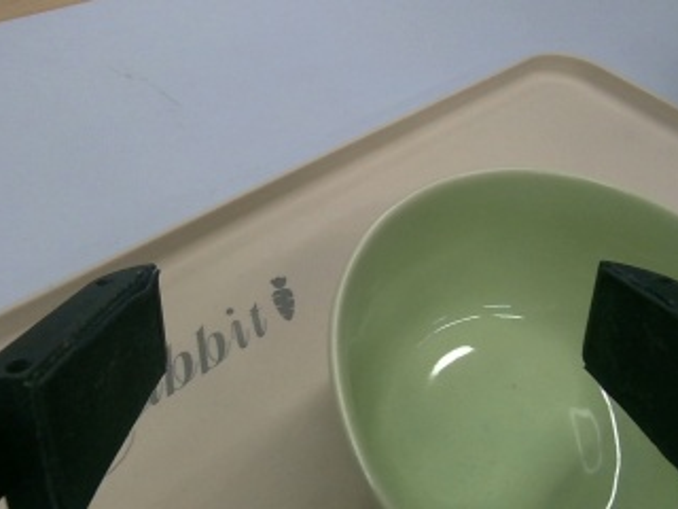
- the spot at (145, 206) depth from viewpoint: 0.207 metres
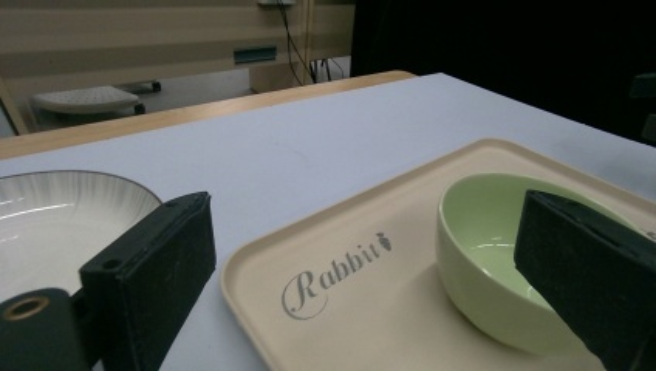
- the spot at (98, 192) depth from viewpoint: 0.249 metres
